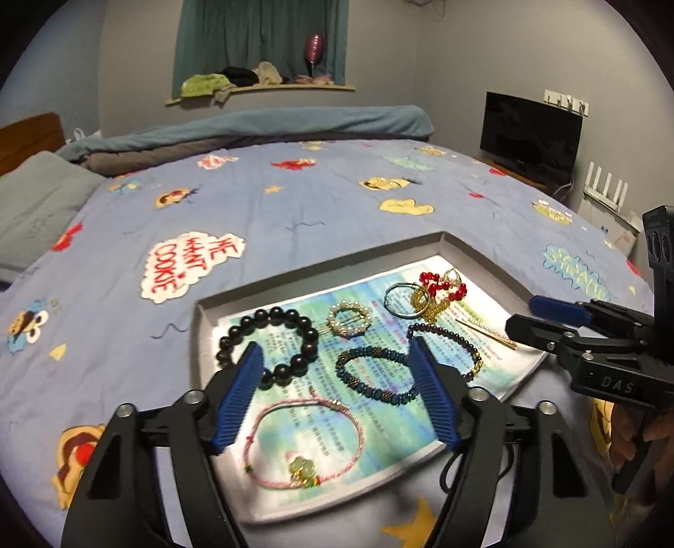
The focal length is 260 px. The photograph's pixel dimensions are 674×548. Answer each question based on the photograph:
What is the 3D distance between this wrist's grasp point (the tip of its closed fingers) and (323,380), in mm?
75

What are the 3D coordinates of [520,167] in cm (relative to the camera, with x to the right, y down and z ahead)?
(113.3, -68.6, 119.5)

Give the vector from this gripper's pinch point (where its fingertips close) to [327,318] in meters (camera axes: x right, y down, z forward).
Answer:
(-0.009, 0.002, 0.112)

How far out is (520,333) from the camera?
0.454 feet

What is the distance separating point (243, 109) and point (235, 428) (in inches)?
90.55

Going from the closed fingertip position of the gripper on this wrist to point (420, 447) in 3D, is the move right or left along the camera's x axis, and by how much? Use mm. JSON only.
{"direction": "right", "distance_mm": 56}

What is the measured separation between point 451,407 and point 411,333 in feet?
0.506

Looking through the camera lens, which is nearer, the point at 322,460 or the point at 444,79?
the point at 322,460

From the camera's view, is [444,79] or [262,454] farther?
[444,79]

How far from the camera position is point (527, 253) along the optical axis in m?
0.335

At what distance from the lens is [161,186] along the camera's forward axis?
57.2 centimetres

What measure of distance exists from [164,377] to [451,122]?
7.882 feet

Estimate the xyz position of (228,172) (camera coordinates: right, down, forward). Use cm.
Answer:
(-29.7, -29.1, 62.9)

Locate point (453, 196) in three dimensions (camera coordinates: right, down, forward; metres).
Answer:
(0.256, -0.179, 0.508)

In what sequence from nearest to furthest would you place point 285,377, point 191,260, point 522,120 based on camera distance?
point 285,377 → point 191,260 → point 522,120

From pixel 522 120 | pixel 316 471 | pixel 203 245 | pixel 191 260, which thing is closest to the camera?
pixel 316 471

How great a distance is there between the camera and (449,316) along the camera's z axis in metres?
0.238

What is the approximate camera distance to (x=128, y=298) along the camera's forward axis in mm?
243

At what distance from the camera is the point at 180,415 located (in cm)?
6.0

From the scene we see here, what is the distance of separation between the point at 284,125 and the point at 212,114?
1241 mm

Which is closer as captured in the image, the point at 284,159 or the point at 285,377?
the point at 285,377

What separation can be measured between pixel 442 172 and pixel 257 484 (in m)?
0.787

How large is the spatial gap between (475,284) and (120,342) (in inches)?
15.73

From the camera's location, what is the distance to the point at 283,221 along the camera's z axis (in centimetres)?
39.6

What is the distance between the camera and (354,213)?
42.1 cm

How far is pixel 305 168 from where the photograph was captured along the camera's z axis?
0.646m

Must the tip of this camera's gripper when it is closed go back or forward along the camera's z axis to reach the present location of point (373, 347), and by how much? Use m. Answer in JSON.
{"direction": "forward", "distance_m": 0.084}
